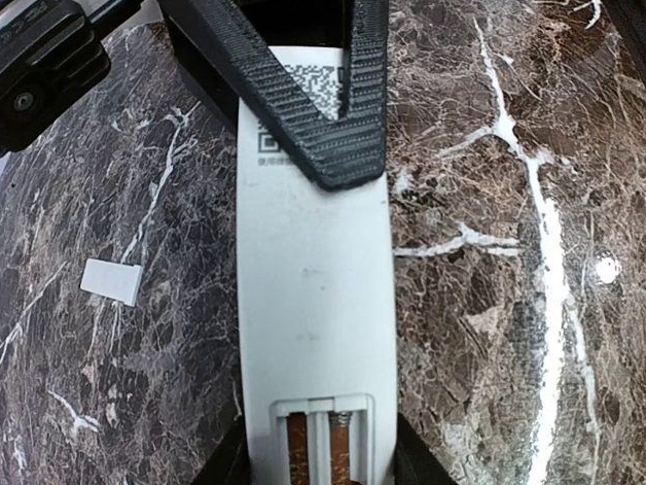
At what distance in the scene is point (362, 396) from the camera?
0.246 feet

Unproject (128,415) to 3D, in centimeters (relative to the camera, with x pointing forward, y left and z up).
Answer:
(17.6, 11.9, -10.6)

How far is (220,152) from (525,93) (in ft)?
0.636

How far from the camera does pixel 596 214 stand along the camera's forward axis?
141 millimetres

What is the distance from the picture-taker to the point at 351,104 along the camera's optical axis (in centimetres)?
7.4

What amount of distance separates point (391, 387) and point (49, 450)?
285mm

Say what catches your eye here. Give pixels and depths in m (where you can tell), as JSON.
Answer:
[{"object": "orange batteries", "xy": [299, 448], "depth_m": 0.074}, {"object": "label", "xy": [302, 82]}, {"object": "remote control", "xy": [315, 304], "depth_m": 0.077}, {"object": "marble table", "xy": [488, 304], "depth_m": 0.145}]

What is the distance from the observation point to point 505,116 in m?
0.171

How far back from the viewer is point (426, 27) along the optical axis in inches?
8.20

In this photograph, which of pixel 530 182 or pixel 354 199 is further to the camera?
pixel 530 182

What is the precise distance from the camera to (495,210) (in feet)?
0.517

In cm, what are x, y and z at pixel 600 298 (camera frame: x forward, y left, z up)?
(12.9, -13.0, -2.6)

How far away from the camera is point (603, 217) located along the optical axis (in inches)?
5.48

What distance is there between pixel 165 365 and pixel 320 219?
155mm

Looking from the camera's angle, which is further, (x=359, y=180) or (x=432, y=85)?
(x=432, y=85)

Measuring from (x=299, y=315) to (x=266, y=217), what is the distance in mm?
23

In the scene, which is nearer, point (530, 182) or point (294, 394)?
point (294, 394)

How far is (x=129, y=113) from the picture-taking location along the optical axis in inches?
10.70
